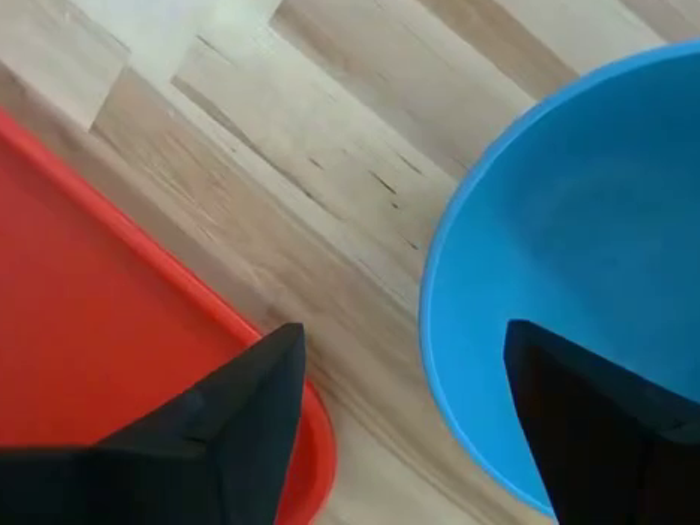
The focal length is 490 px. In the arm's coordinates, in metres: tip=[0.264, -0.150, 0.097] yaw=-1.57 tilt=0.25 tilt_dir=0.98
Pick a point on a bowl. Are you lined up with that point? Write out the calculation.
Bowl: at (630, 234)
Going straight down, the gripper lands at: (422, 291)
Error right in the picture ≈ 0.078 m
Error up in the picture ≈ 0.009 m
Picture right, in the arm's axes = (cos(yaw), sin(yaw)) = (cos(-1.57), sin(-1.57)) = (0.001, -1.000)
Picture up, in the arm's axes = (-sin(yaw), cos(yaw)) = (1.000, 0.001)
Move = error right × picture right + error up × picture up = 0.078 × (0.001, -1.000) + 0.009 × (1.000, 0.001) = (0.009, -0.078) m
Goal = tip + move = (0.264, -0.150) + (0.009, -0.078) = (0.273, -0.228) m
Length of the move = √(0.009² + (-0.078)²) = 0.079 m
Lined up (within 0.02 m)? 0.079 ≥ 0.02, so no
